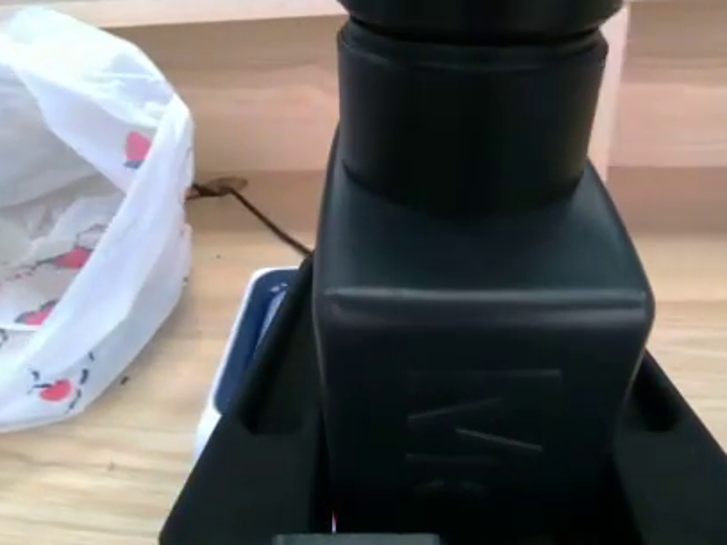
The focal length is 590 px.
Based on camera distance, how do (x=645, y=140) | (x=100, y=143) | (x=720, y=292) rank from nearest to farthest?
(x=720, y=292), (x=100, y=143), (x=645, y=140)

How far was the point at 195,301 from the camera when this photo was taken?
0.402 metres

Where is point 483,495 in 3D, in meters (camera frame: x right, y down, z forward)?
(0.015, 0.028, 0.073)

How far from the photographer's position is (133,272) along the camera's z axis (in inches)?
12.40

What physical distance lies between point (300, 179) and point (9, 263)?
0.829ft

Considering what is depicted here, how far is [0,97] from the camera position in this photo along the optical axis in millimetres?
422

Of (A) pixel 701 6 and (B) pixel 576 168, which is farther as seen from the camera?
(A) pixel 701 6

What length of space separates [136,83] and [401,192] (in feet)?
1.148

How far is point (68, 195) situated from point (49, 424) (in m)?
0.272

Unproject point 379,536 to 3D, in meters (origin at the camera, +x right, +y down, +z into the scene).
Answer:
(0.002, 0.028, 0.062)

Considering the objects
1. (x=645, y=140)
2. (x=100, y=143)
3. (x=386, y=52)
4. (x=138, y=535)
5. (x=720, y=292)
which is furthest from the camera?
(x=645, y=140)

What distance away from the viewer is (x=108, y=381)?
32.2cm

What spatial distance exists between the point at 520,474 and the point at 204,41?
558 millimetres

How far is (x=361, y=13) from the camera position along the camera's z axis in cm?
6.2

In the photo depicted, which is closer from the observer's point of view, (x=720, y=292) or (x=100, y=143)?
(x=720, y=292)

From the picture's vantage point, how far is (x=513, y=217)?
0.067 metres

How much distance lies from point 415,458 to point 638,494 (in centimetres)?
2.7

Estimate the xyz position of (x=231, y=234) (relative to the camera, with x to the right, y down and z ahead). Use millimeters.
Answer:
(-107, -30, 483)

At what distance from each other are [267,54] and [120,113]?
0.686 feet

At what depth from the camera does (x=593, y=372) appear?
6.0cm

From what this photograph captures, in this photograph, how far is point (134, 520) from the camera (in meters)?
0.257

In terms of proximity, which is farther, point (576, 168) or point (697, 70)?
point (697, 70)

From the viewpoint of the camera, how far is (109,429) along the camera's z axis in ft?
0.999
